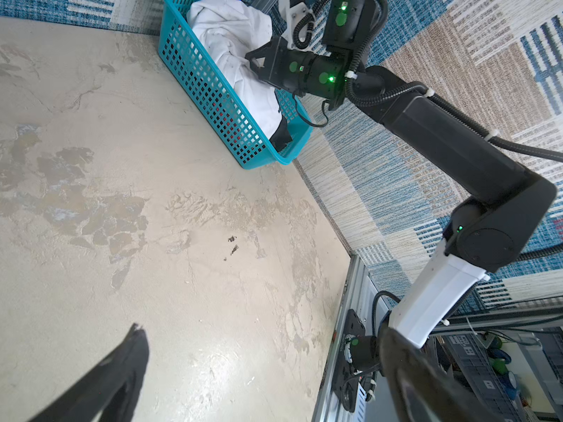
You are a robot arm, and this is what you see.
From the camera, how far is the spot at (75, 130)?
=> 28.5 centimetres
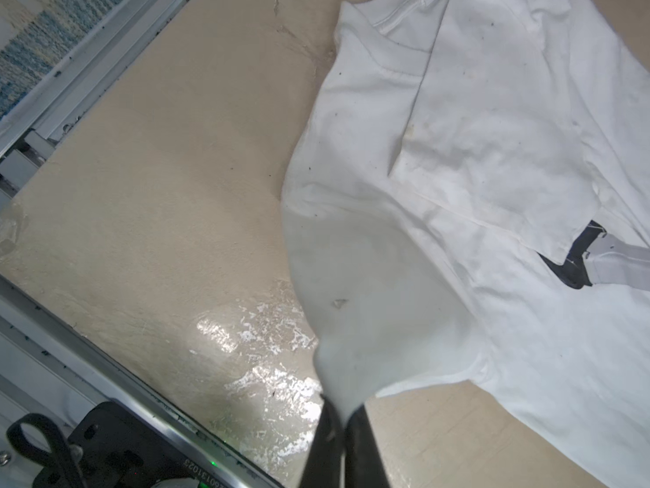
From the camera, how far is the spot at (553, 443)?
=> 26.5 centimetres
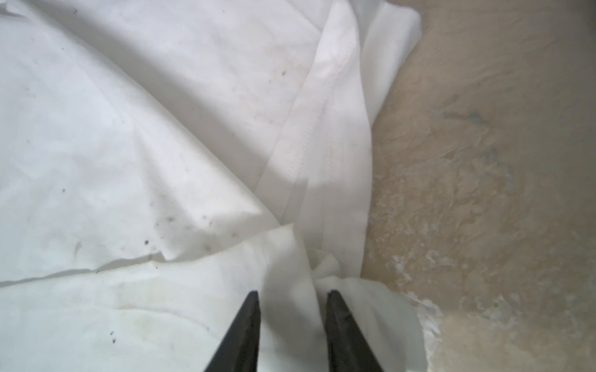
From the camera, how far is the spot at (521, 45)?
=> 11.9 centimetres
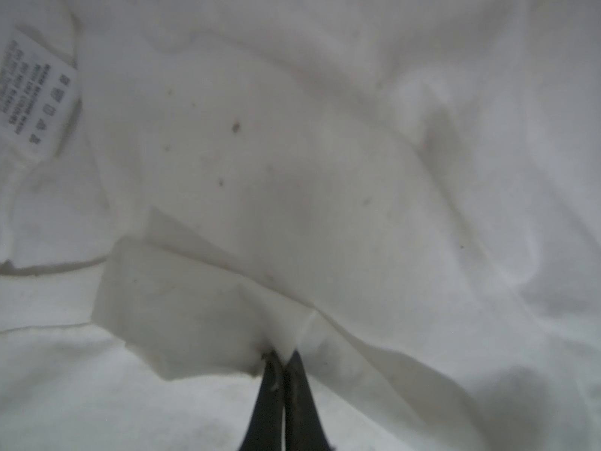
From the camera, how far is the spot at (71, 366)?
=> 9.9 centimetres
